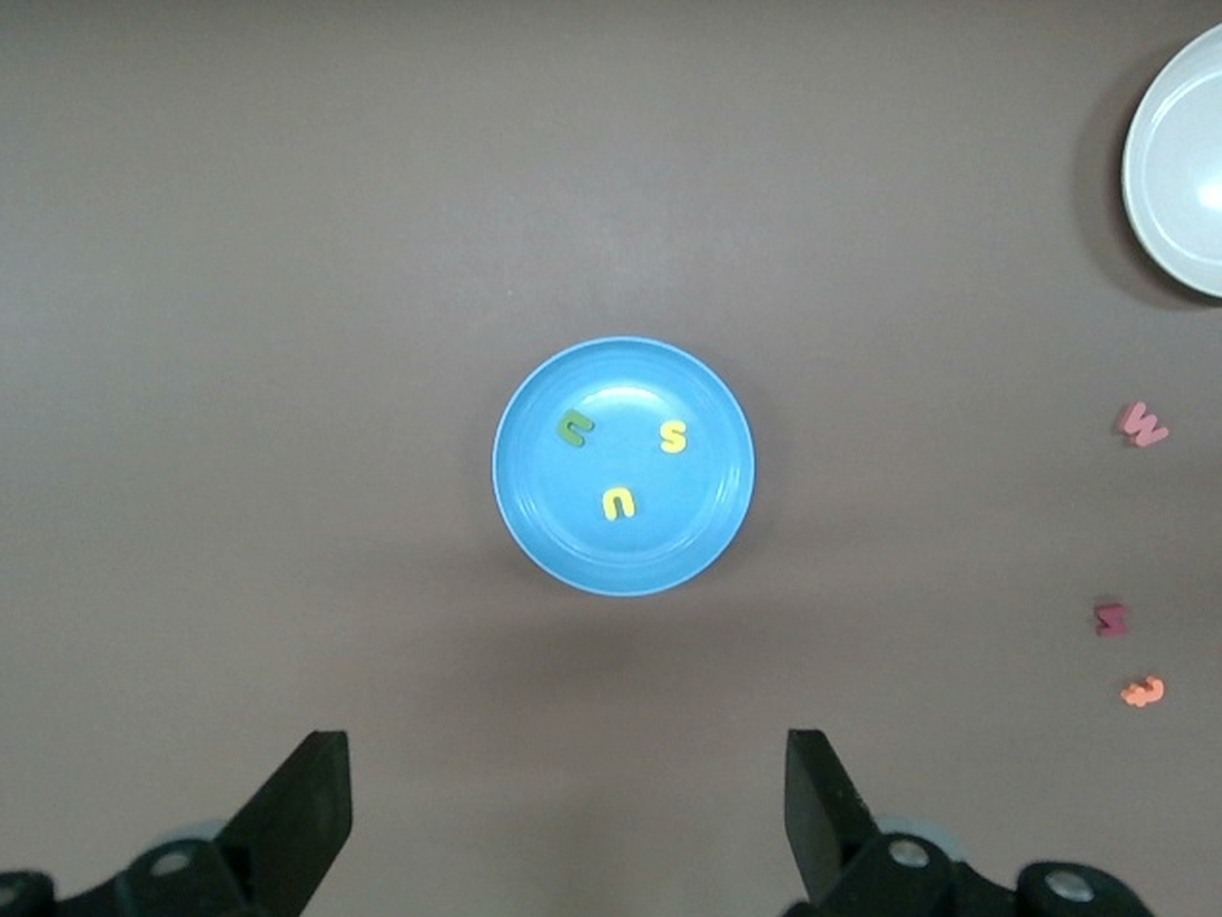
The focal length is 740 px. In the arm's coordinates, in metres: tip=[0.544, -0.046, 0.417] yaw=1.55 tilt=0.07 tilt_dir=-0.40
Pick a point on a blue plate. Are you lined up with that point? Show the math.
Blue plate: pixel (621, 453)
Going straight down, the gripper lands at: (617, 465)
Gap right in the picture ≈ 0.003 m
Gap up in the picture ≈ 0.009 m
Picture right, in the arm's axes = (cos(yaw), sin(yaw)) = (cos(1.55), sin(1.55)) = (0.021, 1.000)
Picture up, in the arm's axes = (-sin(yaw), cos(yaw)) = (-1.000, 0.021)
Move = gap right × picture right + gap up × picture up = 0.003 × (0.021, 1.000) + 0.009 × (-1.000, 0.021) = (-0.009, 0.003) m
Goal = tip + move = (0.544, -0.046) + (-0.009, 0.003) = (0.535, -0.043) m
Distance to move = √((-0.009)² + 0.003²) = 0.009 m
Lined up (within 0.02 m)? 0.009 < 0.02, so yes
